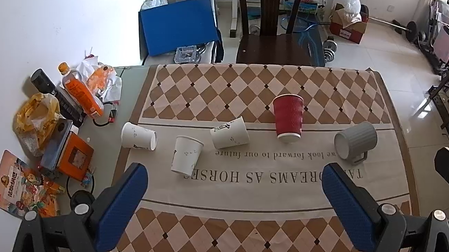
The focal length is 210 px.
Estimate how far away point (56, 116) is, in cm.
47.9
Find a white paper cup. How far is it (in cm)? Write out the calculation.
Pixel: (230, 132)
Opposite edges: (211, 139), (246, 129)
Span in the image = √((246 - 211)² + (139 - 129)²) = 36 px
True span ≈ 9.1 cm
Distance from the camera = focal length × true span / span in the image = 210 × 9.1 / 36 = 53.1 cm
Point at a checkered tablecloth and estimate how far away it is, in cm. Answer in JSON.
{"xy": [266, 231], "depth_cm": 43.2}
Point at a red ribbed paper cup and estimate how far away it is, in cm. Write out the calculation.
Pixel: (288, 117)
Opposite edges: (287, 94), (291, 141)
Span in the image = √((291 - 287)² + (141 - 94)²) = 47 px
True span ≈ 12.8 cm
Distance from the camera = focal length × true span / span in the image = 210 × 12.8 / 47 = 57.2 cm
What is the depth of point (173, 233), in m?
0.430
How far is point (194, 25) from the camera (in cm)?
123.2
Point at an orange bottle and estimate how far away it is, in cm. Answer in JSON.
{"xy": [81, 94], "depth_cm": 53.5}
